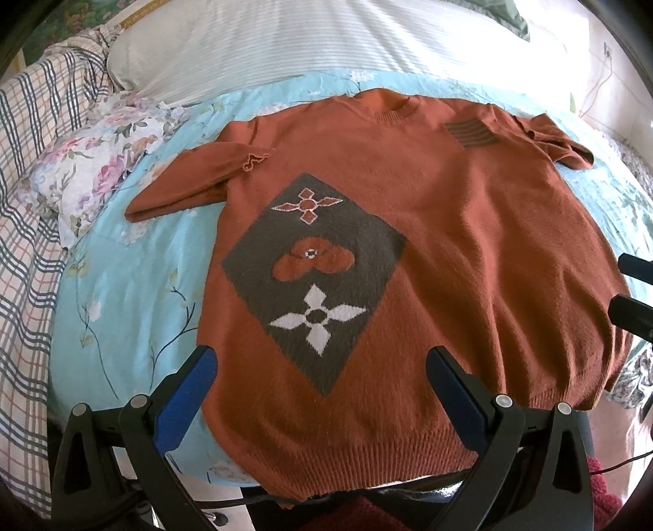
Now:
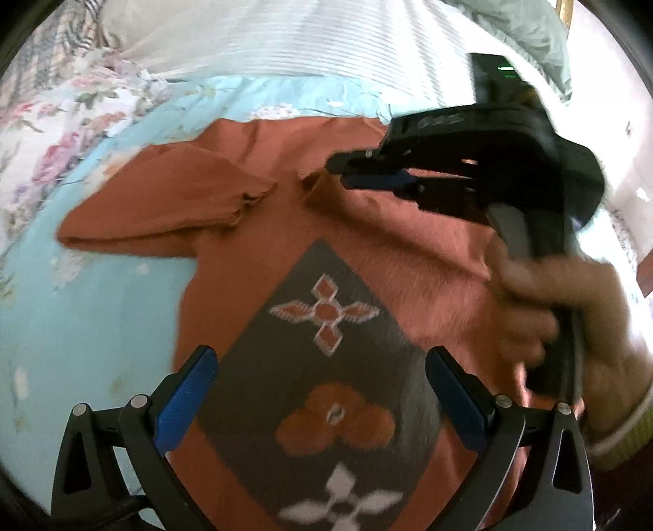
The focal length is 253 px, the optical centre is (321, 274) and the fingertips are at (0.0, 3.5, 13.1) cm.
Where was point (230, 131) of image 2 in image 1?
[239, 128]
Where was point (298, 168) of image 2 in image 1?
[289, 139]
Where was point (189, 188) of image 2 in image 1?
[214, 166]
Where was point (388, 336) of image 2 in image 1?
[350, 211]
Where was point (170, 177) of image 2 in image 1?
[200, 165]
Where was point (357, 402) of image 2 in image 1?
[325, 245]
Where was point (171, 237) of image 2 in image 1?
[210, 191]
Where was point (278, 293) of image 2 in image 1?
[276, 202]
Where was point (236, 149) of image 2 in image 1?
[245, 137]
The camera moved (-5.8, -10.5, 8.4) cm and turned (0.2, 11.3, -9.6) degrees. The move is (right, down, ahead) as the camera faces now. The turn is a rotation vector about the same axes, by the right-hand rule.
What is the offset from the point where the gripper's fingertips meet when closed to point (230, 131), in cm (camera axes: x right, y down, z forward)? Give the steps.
In image 1: (239, 128)
Lens distortion: too large to triangulate
Depth by eye ~ 24.8 cm
Right of the camera ~ -10.7 cm
Down from the camera ~ -16.7 cm
From the fingertips = (right, down, depth) - fingertips = (-10.7, -16.7, 24.8) - (0.0, 3.5, 13.1) = (-10.7, -20.2, 11.7) cm
Between the fingers? no
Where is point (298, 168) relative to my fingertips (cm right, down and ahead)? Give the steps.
In image 1: (289, 139)
Lens distortion: too large to triangulate
Depth by eye ~ 24.9 cm
Right of the camera ~ -2.4 cm
Down from the camera ~ -11.1 cm
From the fingertips = (right, down, depth) - fingertips = (-2.4, -11.1, 24.9) - (0.0, 3.5, 13.1) = (-2.4, -14.6, 11.8) cm
Between the fingers? no
